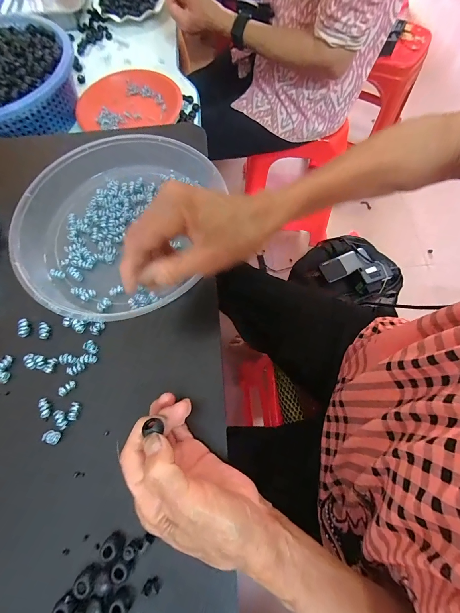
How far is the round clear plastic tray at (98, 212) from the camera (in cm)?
33.7
